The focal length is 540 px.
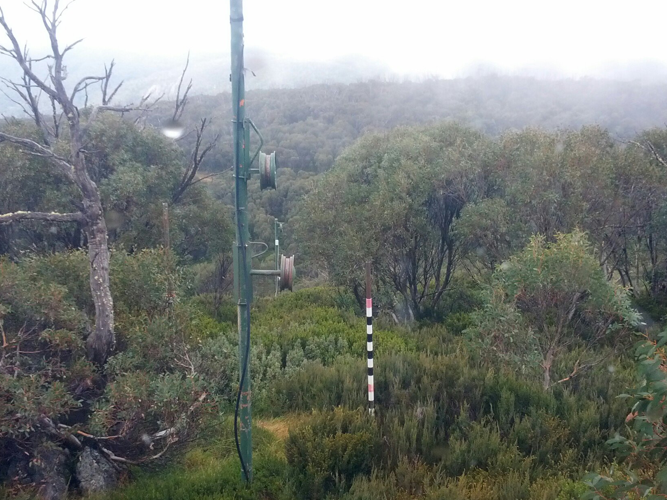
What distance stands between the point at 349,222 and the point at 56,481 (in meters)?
10.4

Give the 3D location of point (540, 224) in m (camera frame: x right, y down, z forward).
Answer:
(5.36, -0.67, 13.66)

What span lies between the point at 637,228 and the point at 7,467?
17.1 m

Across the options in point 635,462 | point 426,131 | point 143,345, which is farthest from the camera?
point 426,131

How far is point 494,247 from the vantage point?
14.1 m

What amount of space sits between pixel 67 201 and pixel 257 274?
9230mm

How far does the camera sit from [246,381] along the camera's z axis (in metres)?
5.66

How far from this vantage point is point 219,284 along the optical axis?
1724 centimetres

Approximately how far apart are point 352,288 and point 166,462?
966 cm

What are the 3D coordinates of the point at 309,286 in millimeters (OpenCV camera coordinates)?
(-1002, 1508, 22557)

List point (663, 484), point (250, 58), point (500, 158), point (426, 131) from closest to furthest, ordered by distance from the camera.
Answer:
point (663, 484)
point (250, 58)
point (500, 158)
point (426, 131)

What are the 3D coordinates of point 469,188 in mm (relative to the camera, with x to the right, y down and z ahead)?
(3863, -1742, 15039)

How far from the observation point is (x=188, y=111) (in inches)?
1724

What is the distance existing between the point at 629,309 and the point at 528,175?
5241 mm

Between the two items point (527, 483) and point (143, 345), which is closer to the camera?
point (527, 483)

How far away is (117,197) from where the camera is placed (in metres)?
13.7

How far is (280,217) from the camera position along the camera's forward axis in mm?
30798

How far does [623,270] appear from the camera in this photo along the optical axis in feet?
64.7

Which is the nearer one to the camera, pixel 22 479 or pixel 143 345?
pixel 22 479

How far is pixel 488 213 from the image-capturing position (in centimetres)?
1366

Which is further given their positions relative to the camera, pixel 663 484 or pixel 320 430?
pixel 320 430

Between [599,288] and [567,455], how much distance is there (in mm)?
3965

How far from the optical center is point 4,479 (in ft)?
19.1
